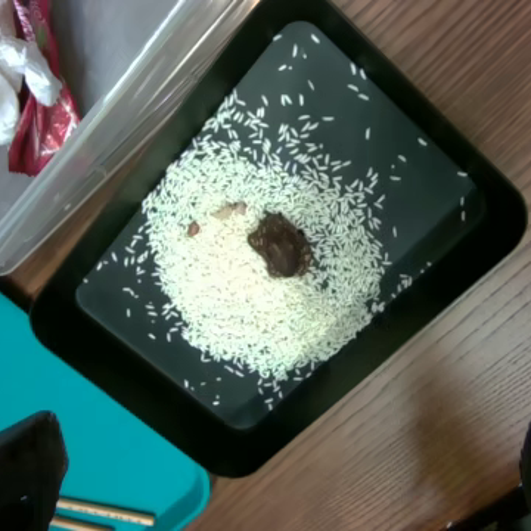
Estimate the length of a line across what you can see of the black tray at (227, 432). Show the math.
Real span: about 27.8 cm
Opposite edges: (114, 397), (418, 94)
Apparent span = sqrt((418 - 114)^2 + (397 - 94)^2) = 429 px
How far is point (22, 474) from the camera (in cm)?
8.1
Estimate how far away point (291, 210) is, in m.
0.307
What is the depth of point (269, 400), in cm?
35.9
